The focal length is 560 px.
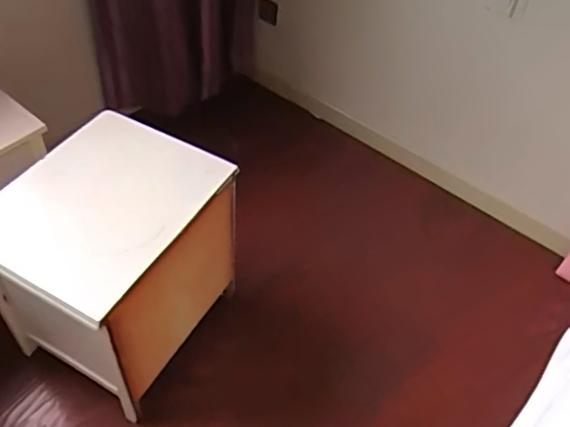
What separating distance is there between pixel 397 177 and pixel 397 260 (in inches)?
12.40

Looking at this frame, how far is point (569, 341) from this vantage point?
1.099 metres

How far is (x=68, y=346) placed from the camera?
1.321 meters

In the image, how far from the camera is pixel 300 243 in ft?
6.577

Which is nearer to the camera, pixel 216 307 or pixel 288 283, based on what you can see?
pixel 216 307

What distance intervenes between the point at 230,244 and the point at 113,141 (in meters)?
0.362

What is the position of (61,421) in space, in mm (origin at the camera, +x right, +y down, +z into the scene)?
(-541, 504, 1355)

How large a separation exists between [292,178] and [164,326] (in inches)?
38.22

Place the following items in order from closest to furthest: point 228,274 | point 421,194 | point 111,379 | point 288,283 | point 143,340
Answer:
point 143,340 < point 111,379 < point 228,274 < point 288,283 < point 421,194

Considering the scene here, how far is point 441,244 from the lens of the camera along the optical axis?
2045 mm

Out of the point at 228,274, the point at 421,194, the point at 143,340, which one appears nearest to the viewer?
the point at 143,340

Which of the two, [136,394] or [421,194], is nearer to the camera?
[136,394]

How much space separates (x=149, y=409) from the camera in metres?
1.372

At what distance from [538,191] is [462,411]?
3.469ft

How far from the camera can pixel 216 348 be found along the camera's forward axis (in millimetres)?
1545

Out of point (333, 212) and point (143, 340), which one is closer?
point (143, 340)

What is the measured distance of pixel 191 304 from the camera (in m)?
1.332

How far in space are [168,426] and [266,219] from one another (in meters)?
0.825

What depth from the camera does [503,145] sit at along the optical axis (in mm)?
2179

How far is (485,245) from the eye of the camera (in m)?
1.927

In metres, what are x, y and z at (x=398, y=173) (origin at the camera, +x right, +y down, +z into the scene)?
(0.430, -0.151, 2.155)

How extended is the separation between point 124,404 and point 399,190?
1268 mm

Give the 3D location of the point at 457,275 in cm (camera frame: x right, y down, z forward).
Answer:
(58.4, 21.0, 195.3)
